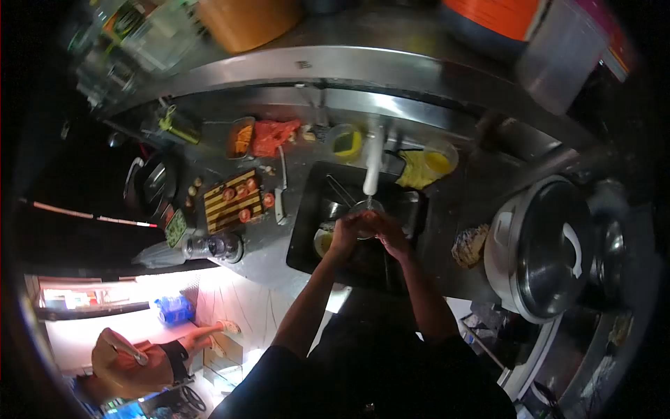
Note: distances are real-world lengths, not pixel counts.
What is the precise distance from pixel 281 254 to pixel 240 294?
4.395ft

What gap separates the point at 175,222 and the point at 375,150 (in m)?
0.959

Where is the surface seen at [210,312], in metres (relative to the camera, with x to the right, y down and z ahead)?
(-1.395, 1.131, 1.724)

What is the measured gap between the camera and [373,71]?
0.551m

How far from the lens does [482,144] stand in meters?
0.570

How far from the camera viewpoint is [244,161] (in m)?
0.853

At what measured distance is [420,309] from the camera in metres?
0.442

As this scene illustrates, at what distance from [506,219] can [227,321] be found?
223.0 cm

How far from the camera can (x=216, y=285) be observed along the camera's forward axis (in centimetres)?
178.6

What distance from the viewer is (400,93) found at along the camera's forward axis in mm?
547

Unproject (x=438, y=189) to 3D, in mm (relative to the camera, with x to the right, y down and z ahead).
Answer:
(333, -54, 709)

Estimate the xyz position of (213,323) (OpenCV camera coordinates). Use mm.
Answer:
(-1367, 1244, 1685)

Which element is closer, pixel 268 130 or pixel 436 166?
pixel 436 166

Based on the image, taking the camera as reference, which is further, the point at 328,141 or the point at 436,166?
the point at 328,141

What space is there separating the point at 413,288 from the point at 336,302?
33.0 cm

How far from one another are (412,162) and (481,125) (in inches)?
11.05

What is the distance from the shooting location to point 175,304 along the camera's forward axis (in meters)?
1.566

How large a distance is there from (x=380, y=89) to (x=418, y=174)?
321mm

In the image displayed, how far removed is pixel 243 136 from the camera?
0.840 meters

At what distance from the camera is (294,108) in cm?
77.2
